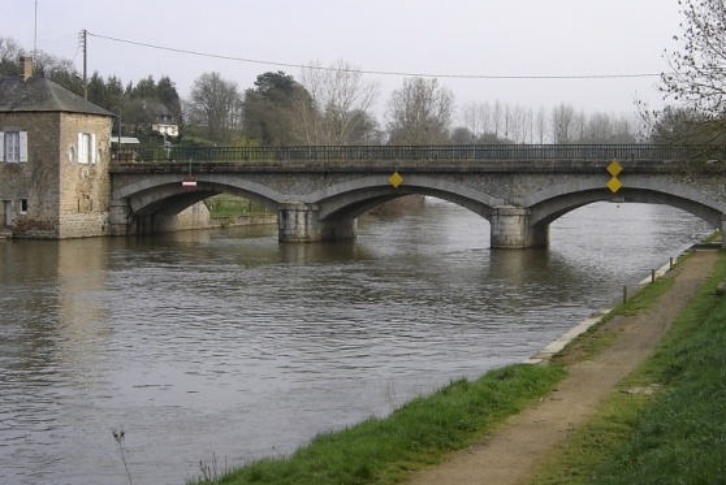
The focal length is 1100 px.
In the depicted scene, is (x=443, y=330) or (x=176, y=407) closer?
(x=176, y=407)

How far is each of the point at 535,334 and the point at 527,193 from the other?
2263 centimetres

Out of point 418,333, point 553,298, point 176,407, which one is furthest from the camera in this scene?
point 553,298

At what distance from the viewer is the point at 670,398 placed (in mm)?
12196

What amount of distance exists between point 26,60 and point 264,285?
84.3ft

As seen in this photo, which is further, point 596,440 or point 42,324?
point 42,324

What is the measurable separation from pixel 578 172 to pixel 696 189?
4742 millimetres

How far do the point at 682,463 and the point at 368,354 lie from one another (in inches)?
469

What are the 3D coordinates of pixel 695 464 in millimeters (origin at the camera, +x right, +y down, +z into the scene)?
(2528, 1693, 8275)

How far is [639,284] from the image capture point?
31195mm

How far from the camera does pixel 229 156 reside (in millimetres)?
57840

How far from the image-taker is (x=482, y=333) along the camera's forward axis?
75.2ft

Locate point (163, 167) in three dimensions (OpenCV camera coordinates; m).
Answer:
(-9.41, -3.56, 52.19)

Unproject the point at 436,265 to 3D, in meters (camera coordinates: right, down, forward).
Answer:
(2.62, 0.84, 39.06)

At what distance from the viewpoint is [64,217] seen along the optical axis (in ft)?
165

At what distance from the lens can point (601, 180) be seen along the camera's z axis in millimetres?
42769

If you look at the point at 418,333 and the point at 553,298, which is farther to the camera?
the point at 553,298

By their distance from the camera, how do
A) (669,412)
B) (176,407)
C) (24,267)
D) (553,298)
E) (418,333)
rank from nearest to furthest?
(669,412), (176,407), (418,333), (553,298), (24,267)

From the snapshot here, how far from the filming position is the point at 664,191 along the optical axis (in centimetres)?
4197

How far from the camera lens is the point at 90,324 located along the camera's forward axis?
24.5 metres

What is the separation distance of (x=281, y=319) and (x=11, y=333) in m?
5.87

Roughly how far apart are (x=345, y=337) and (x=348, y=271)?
14947 millimetres

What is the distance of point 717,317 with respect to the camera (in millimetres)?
17907
